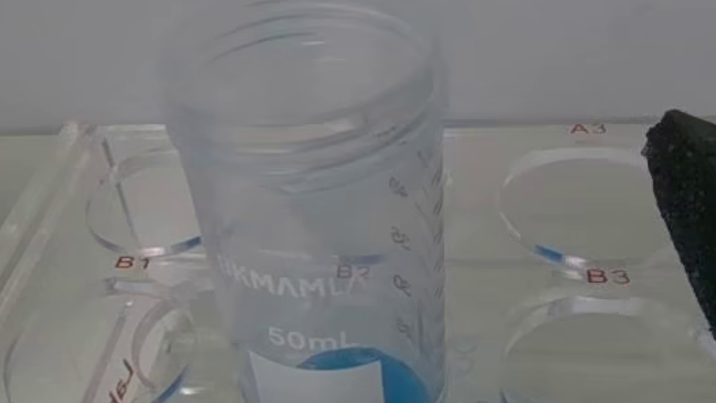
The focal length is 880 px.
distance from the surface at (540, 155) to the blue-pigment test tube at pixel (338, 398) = 6.4 in
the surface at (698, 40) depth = 10.2 in
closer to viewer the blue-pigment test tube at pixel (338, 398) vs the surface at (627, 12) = The blue-pigment test tube at pixel (338, 398)
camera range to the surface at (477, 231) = 9.1 in
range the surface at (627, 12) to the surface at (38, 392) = 7.6 in
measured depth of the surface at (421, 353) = 4.3 in
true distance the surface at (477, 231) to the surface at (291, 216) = 5.7 in
